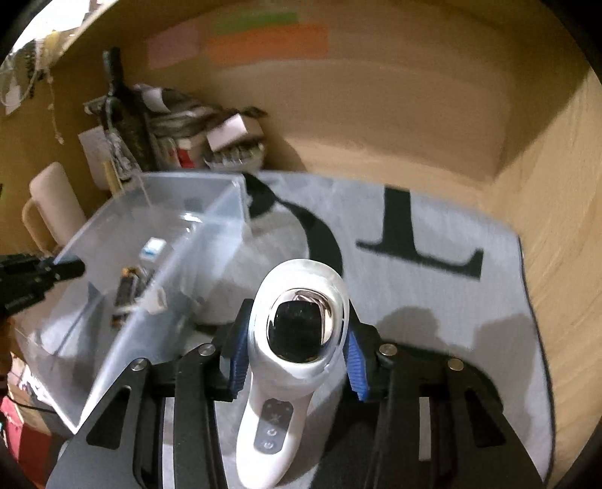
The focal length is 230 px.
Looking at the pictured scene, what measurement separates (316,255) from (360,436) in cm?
18.0

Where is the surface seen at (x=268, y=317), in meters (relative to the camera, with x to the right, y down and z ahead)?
(-0.012, 0.029, 0.098)

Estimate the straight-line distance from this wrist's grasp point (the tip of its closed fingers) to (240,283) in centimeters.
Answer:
10.8

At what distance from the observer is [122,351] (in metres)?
0.098

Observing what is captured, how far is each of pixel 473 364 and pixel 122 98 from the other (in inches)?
20.94

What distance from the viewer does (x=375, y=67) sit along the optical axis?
255 mm

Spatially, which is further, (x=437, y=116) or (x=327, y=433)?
(x=437, y=116)

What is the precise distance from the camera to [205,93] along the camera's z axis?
0.350 meters

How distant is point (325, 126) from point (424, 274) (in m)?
0.282

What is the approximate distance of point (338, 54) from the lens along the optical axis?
0.258 m

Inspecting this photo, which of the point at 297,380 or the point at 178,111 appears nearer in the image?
the point at 297,380

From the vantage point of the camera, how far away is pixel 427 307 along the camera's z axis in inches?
7.65

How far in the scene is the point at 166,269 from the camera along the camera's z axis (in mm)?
140

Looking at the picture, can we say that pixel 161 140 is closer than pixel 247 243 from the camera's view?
No

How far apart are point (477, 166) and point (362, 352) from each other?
1.350 ft

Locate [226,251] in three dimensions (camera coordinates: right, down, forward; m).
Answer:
(-0.071, 0.001, 0.234)

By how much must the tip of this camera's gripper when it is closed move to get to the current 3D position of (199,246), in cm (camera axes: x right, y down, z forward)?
(-7.9, -3.9, 4.9)

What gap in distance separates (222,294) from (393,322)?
16.0 cm

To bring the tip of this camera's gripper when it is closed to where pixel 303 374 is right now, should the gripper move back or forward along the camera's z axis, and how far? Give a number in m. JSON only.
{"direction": "back", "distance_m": 0.034}

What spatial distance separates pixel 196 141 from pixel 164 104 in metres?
0.090

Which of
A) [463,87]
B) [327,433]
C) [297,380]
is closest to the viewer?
[297,380]

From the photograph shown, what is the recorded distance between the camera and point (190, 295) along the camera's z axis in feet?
0.585

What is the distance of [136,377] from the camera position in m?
0.056

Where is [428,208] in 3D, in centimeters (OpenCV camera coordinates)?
(19.4, -6.0, 29.5)

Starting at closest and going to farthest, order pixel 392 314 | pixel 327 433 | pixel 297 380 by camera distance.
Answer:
pixel 297 380, pixel 327 433, pixel 392 314

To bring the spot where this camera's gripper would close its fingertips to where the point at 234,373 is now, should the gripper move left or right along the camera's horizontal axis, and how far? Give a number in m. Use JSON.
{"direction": "left", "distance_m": 0.022}

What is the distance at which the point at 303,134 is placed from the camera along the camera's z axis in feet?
1.217
